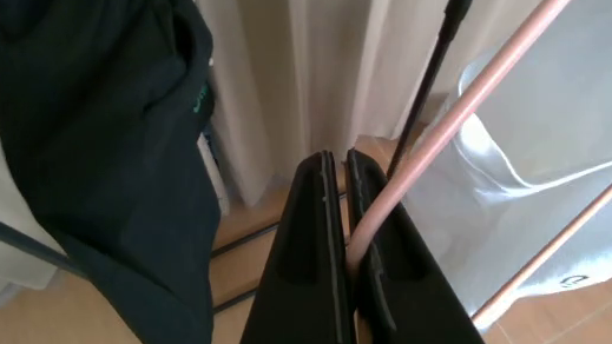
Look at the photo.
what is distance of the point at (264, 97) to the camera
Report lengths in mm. 929 mm
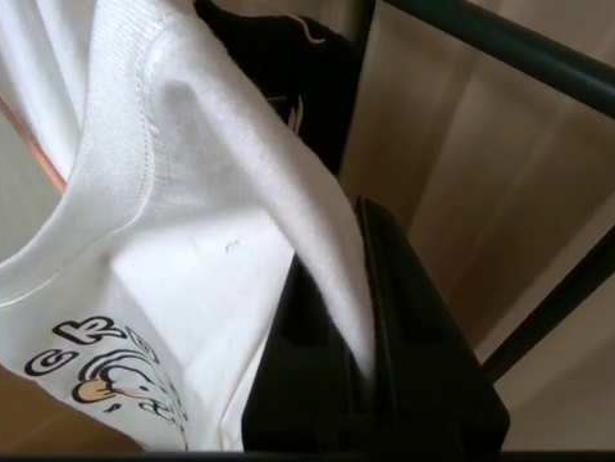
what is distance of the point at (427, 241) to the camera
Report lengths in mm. 719 mm
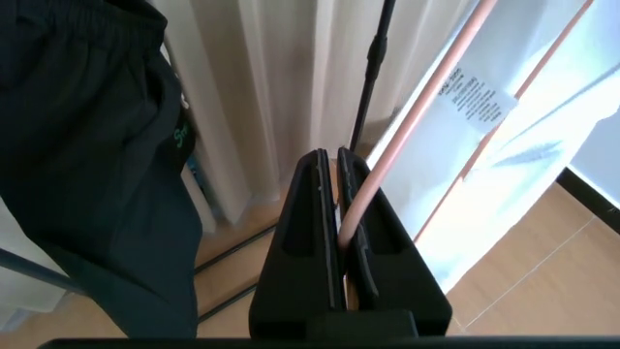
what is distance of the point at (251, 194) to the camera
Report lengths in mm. 1265 mm
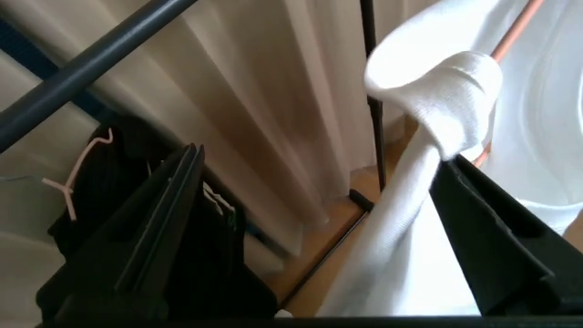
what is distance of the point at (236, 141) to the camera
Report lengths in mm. 766 mm
